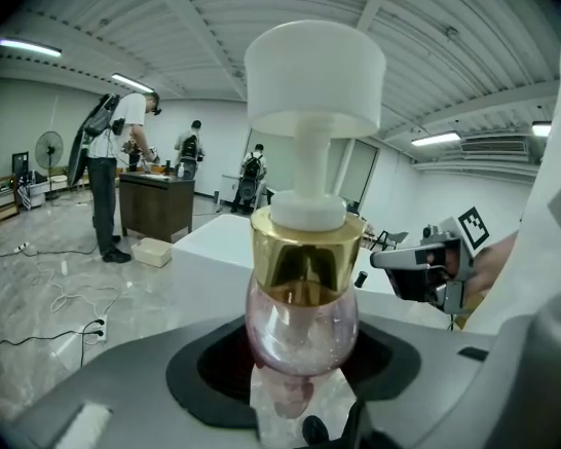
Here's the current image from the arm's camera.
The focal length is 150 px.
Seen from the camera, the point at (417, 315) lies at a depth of 3.4 ft.
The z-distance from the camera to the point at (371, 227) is 10.3 ft.
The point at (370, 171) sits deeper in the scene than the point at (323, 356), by 12.5 ft.
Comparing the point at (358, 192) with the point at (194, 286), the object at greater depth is the point at (358, 192).
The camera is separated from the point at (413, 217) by 11.5 ft.
